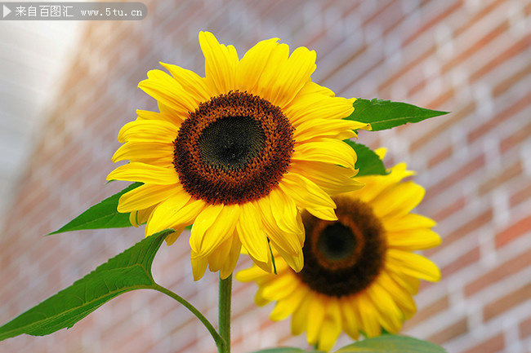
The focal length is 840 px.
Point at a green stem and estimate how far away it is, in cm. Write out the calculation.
Location: (195, 313)
Opposite edges: (155, 284), (225, 344)
Size in the image = sqrt((225 - 155)^2 + (344 - 284)^2) = 92 px
Actual size: about 5.8 cm
Distance from the camera = focal length * actual size / size in the image = 840 * 5.8 / 92 = 53.0 cm
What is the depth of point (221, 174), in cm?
51.5
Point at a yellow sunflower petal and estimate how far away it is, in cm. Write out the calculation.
Location: (327, 176)
Opposite edges: (292, 165), (362, 187)
Size in the image = sqrt((362 - 292)^2 + (187 - 165)^2) = 73 px
Actual size: about 4.4 cm
Distance from the camera = focal length * actual size / size in the image = 840 * 4.4 / 73 = 50.6 cm
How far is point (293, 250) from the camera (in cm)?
47.9
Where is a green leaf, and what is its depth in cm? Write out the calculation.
Location: (389, 113)
Opposite edges: (347, 116), (447, 113)
Size in the image = sqrt((447 - 347)^2 + (116 - 113)^2) = 100 px
Actual size: about 6.4 cm
Distance from the camera = focal length * actual size / size in the image = 840 * 6.4 / 100 = 53.8 cm
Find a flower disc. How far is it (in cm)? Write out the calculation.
Location: (233, 149)
Opposite edges: (179, 178), (287, 119)
Size in the image = sqrt((287 - 179)^2 + (178 - 119)^2) = 123 px
Actual size: about 7.7 cm
Distance from the camera = focal length * actual size / size in the image = 840 * 7.7 / 123 = 52.6 cm
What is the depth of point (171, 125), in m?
0.536
